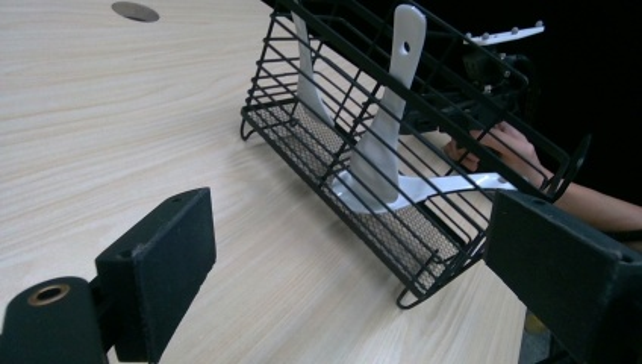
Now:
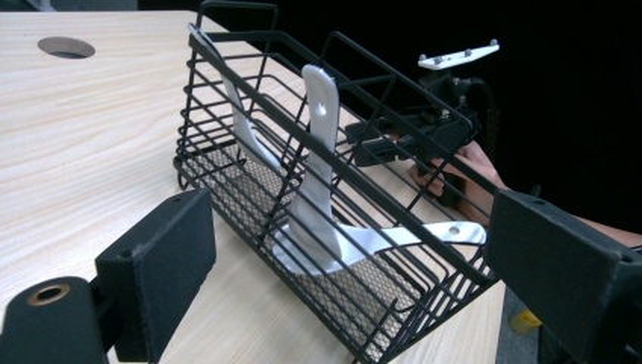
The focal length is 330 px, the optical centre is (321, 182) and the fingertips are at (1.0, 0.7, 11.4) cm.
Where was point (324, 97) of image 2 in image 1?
[412, 35]
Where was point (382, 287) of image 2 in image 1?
[427, 235]
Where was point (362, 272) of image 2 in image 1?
[409, 220]
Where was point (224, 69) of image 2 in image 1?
[306, 15]
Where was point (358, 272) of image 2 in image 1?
[405, 219]
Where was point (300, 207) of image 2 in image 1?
[367, 143]
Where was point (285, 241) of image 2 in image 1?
[349, 181]
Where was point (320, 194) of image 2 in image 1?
[391, 130]
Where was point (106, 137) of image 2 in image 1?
[176, 90]
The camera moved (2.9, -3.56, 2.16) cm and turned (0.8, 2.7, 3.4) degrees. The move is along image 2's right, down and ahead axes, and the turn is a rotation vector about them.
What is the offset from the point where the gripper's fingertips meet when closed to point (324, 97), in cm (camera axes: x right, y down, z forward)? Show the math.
In image 1: (412, 35)
Lens distortion: small
With the camera's turn undone = (412, 35) rotated by (-0.8, -2.7, -3.4) degrees = (386, 37)
Shift in x = 386 - 324 = 62 px
Pixels from centre = 386 - 321 = 65 px
Depth = (focal length × move right - pixels from centre × move ahead) / shift = (330 × 2.9 - 65 × 2.16) / 62 = (957 - 140.4) / 62 = 816.6 / 62 = 13.2 cm
Right of the camera = (x - centre x) × depth / focal length = (324 - 321) × 13.2 / 330 = 0.1 cm
Down from the camera = (y - centre y) × depth / focal length = (97 - 182) × 13.2 / 330 = -3.4 cm
Offset = (right, down, depth) - fingertips = (0.1, -3.4, 13.2) - (1.0, 0.7, 11.4) = (-0.9, -4.1, 1.8) cm
Would the fingertips close on that exact spot? no
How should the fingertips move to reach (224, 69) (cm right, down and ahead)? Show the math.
In image 1: (306, 15)
Lens distortion: small
With the camera's turn undone = (306, 15) rotated by (-0.8, -2.7, -3.4) degrees = (281, 22)
Shift in x = 281 - 224 = 57 px
Pixels from centre = 281 - 321 = -40 px
Depth = (focal length × move right - pixels from centre × move ahead) / shift = (330 × 2.9 - (-40) × 2.16) / 57 = (957 - (-86.4)) / 57 = 1043.4 / 57 = 18.3 cm
Right of the camera = (x - centre x) × depth / focal length = (224 - 321) × 18.3 / 330 = -5.4 cm
Down from the camera = (y - centre y) × depth / focal length = (69 - 182) × 18.3 / 330 = -6.3 cm
Offset = (right, down, depth) - fingertips = (-5.4, -6.3, 18.3) - (1.0, 0.7, 11.4) = (-6.4, -7.0, 6.9) cm
Would the fingertips close on that exact spot? no
